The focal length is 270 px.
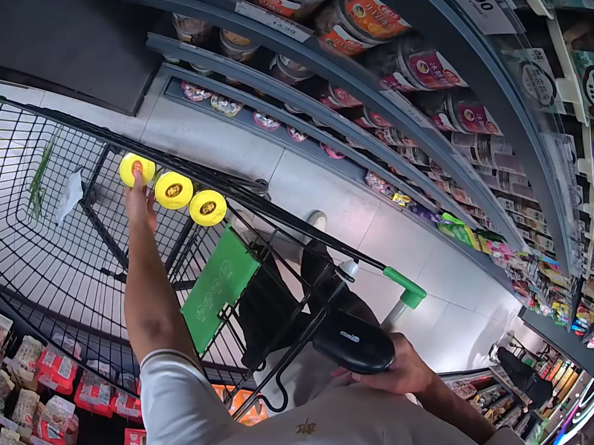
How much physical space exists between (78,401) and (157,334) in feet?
3.583

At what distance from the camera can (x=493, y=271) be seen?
203.2cm

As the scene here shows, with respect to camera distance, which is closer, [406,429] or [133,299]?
[406,429]

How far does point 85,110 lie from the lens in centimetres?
79.8

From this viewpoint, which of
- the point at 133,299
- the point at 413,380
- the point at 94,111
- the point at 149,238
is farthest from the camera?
the point at 94,111

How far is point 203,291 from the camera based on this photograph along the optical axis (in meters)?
0.578

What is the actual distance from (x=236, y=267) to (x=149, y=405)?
13.49 inches

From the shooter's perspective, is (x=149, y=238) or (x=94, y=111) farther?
(x=94, y=111)

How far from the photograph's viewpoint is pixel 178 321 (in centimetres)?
32.9

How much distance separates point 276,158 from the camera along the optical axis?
1.165m

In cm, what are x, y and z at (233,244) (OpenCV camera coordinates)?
(-13.8, 4.7, 56.7)

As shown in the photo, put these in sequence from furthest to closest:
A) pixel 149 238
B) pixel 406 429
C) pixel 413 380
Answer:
pixel 149 238 → pixel 413 380 → pixel 406 429

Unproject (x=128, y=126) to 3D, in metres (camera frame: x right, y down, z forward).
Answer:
(-0.680, -0.413, 0.888)

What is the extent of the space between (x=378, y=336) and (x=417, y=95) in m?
0.355

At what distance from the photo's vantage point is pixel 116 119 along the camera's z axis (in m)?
0.854

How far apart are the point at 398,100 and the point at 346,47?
0.385 ft

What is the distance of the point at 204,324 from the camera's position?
1.751ft

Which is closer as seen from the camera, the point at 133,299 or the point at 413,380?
the point at 413,380

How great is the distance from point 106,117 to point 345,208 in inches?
48.33

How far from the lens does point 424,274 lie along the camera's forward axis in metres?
1.733

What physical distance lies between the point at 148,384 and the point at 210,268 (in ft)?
1.286

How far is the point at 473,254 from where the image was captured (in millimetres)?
1799

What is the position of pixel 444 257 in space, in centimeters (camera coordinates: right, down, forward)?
(107.6, 23.6, 172.2)
